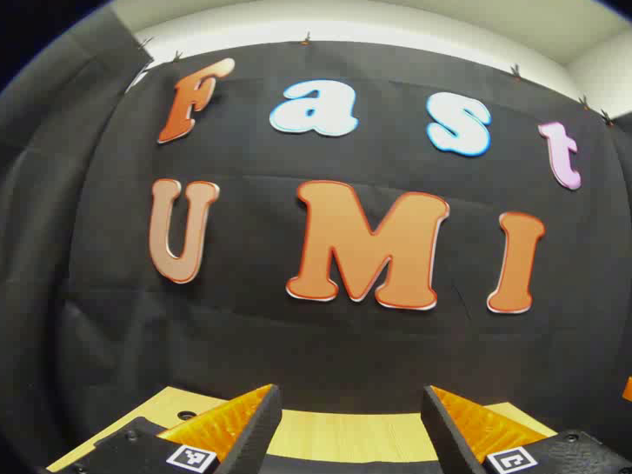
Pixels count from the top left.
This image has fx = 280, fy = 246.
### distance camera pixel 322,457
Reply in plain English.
Pixel 322,457 appears at a camera distance of 45.6 centimetres.

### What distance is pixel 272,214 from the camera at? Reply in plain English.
From the viewpoint of this photo, pixel 272,214 is 71.3 centimetres away.

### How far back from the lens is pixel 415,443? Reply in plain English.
The distance between the lens and pixel 415,443 is 49.6 centimetres.

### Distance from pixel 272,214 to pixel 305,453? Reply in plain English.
A straight line from pixel 305,453 to pixel 272,214 would be 69.0 centimetres long.

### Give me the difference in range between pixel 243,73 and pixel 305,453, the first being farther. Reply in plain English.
The offset in depth of pixel 243,73 relative to pixel 305,453 is 31.8 centimetres.

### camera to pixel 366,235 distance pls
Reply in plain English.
The distance between the lens and pixel 366,235 is 68.1 centimetres.

